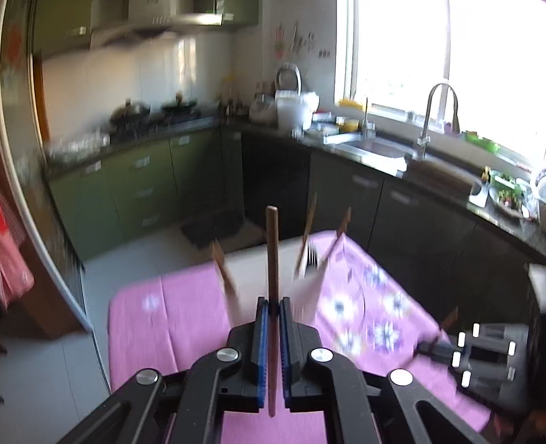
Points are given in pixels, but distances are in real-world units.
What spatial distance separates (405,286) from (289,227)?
786mm

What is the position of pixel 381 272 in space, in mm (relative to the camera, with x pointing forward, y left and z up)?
(544, -250, -112)

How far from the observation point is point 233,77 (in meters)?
2.142

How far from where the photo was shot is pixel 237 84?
2150 millimetres

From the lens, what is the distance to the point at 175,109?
170.0cm

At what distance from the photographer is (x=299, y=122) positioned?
1.396m

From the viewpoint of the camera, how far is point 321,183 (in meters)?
1.208

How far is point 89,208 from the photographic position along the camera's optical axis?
4.533 ft

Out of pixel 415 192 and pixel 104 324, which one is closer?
pixel 415 192

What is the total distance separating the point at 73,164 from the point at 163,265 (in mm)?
926

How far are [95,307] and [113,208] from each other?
67.8cm

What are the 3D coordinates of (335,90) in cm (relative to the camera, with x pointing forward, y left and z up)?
(155.4, -42.4, 91.0)

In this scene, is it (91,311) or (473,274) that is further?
(91,311)

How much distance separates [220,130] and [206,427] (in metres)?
1.922

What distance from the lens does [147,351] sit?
1.193ft

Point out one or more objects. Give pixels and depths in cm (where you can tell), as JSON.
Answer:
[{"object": "wooden chopstick", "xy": [273, 257]}, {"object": "holder", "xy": [308, 290], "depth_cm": 34.1}, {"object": "sink", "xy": [383, 147], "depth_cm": 126.2}, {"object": "flowered pink cloth", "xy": [379, 303], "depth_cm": 46.5}]

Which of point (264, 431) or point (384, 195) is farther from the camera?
point (384, 195)

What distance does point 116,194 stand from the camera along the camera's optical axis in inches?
58.51
